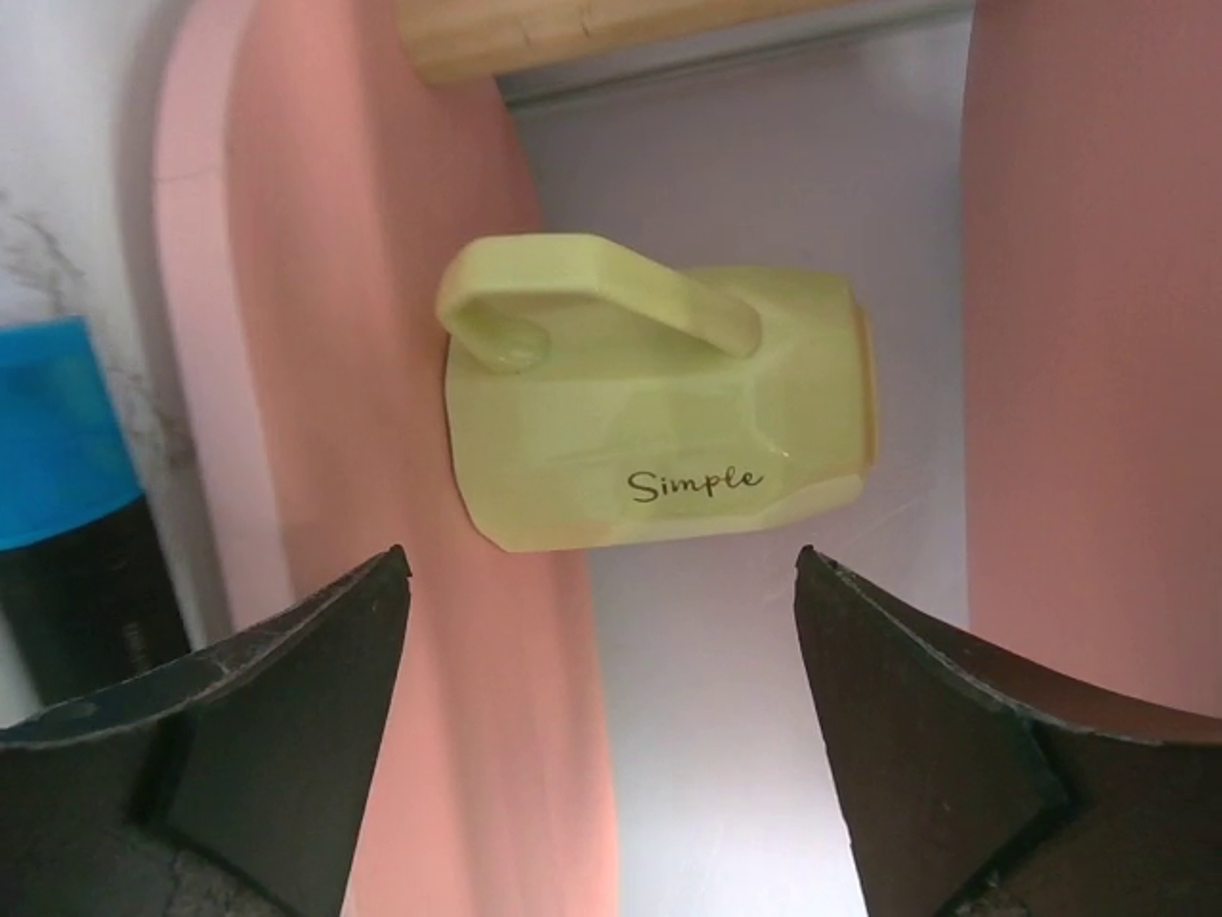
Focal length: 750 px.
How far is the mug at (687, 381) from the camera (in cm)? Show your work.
Real size ≈ 11.1 cm
Edges: (446, 399), (871, 368)
Size in pixels = √((871 - 446)² + (399 - 368)²) = 426 px
Distance = focal length × real size / size in pixels = 750 × 11.1 / 426 = 19.5 cm
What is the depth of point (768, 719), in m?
0.351
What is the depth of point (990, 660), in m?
0.089
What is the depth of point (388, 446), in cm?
17.6
